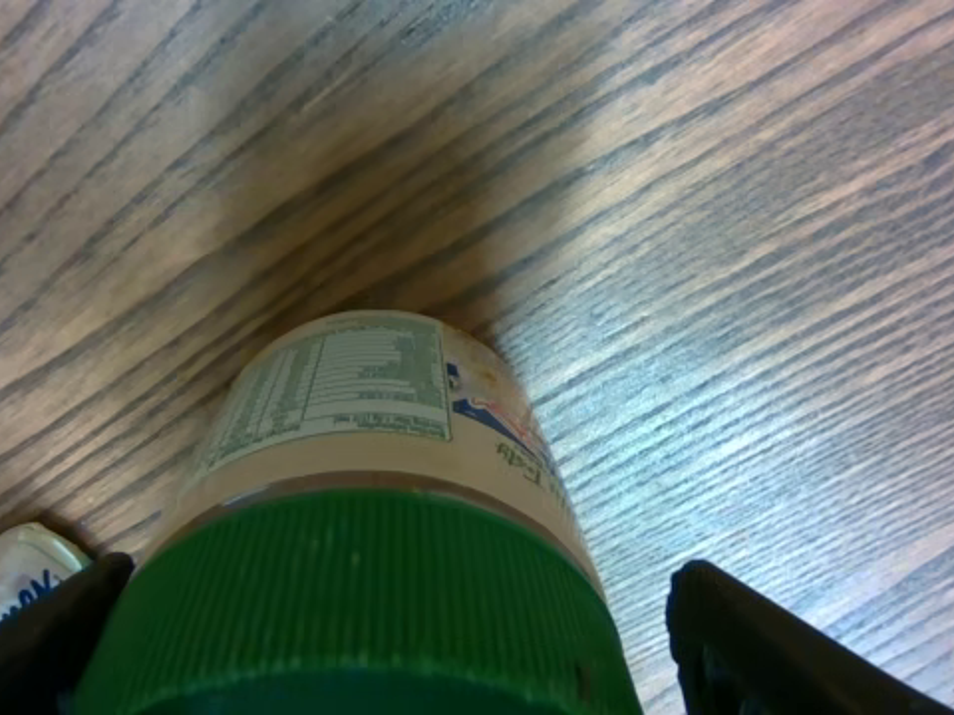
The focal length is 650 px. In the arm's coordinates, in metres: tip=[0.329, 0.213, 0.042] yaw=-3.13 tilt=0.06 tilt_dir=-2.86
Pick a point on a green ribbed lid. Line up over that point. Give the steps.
Green ribbed lid: at (348, 598)
Where the gripper would land: (412, 426)
Offset right in the picture ≈ -0.008 m
Offset up in the picture ≈ 0.029 m, ignoring height (the point only appears below the landing spot because of the viewpoint)
Picture right, in the arm's axes = (cos(yaw), sin(yaw)) = (cos(-3.13), sin(-3.13)) = (-1.000, -0.012)
Picture up, in the arm's axes = (-sin(yaw), cos(yaw)) = (0.012, -1.000)
Move = offset right * picture right + offset up * picture up = -0.008 * (-1.000, -0.012) + 0.029 * (0.012, -1.000) = (0.008, -0.029) m
New position = tip + move = (0.329, 0.213) + (0.008, -0.029) = (0.337, 0.184) m
Length of the move = sqrt(0.008^2 + (-0.029)^2) = 0.030 m
Lined up before the move (within 0.02 m)? 0.030 >= 0.02, so no
